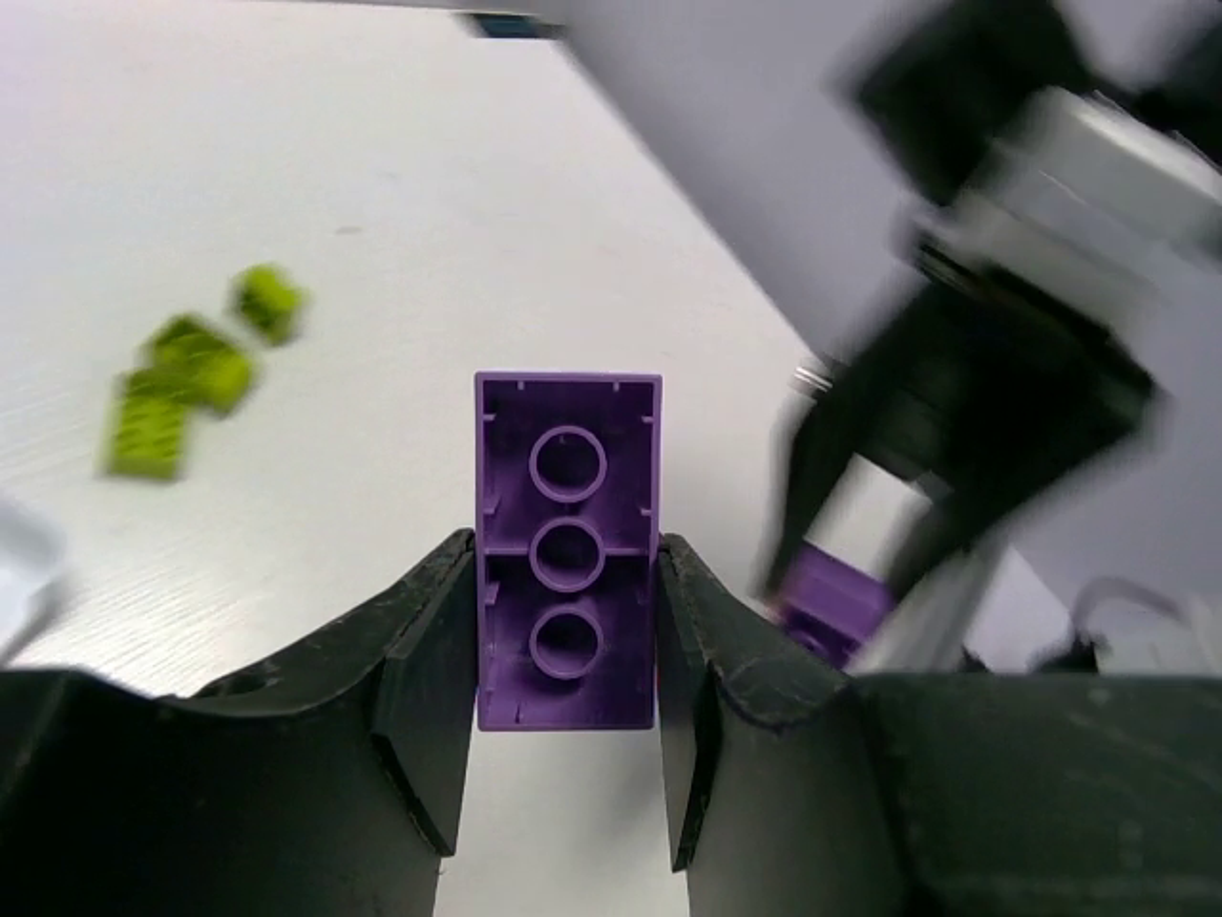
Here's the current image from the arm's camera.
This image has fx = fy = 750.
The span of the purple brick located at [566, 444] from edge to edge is 3.1 centimeters.
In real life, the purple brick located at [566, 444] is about 6.4 centimeters long.
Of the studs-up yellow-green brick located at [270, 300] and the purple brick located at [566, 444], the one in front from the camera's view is the purple brick.
